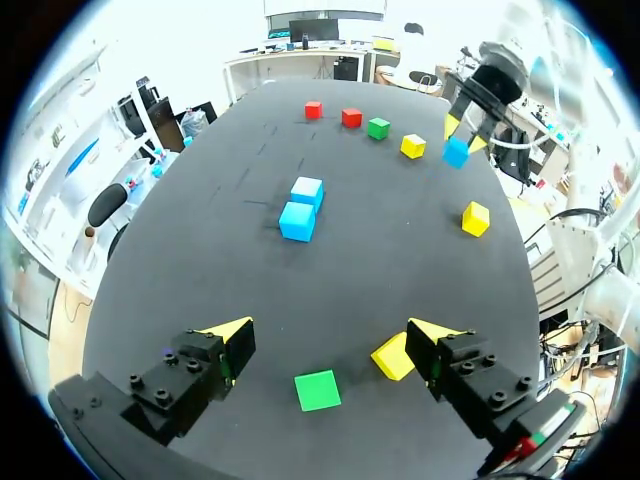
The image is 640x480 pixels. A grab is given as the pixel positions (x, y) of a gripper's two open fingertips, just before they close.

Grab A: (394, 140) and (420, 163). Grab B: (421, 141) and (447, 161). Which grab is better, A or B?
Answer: A

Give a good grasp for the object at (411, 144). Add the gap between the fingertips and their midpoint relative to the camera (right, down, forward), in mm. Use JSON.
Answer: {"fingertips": [[400, 140], [427, 161]], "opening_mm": 71, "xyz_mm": [149, -167, 325]}

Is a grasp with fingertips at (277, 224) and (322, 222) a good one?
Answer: Yes

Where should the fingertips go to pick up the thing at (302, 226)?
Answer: [[277, 223], [322, 230]]

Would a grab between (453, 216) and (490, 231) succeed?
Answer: Yes

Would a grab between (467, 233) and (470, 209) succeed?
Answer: Yes

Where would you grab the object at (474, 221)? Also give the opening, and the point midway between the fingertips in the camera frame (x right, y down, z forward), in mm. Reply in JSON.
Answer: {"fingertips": [[457, 214], [486, 230]], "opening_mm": 53, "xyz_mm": [198, -31, 242]}

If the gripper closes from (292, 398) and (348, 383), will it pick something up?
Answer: Yes

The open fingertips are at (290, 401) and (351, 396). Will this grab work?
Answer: Yes

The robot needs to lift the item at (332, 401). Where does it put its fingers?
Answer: [[289, 392], [348, 381]]

